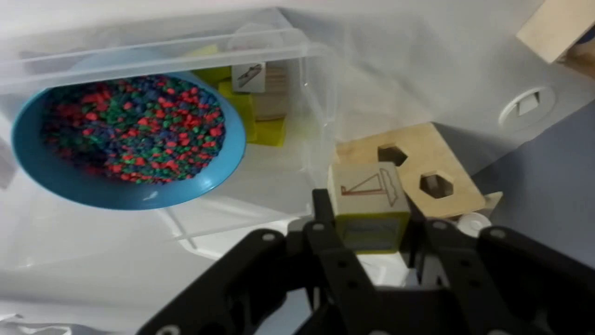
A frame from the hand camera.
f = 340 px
distance from camera to the surface at (15, 58)? Answer in cm. No need to be exact. 29 cm
In this photo, does the surface at (348, 77) lie less than 20 cm from the point the shot was taken from? no
Which is at a greater distance from the camera, the surface at (213, 126) or the surface at (431, 243)? the surface at (213, 126)
I want to know how far the surface at (482, 118) is from the camera. Answer in cm. No need to be exact. 50 cm
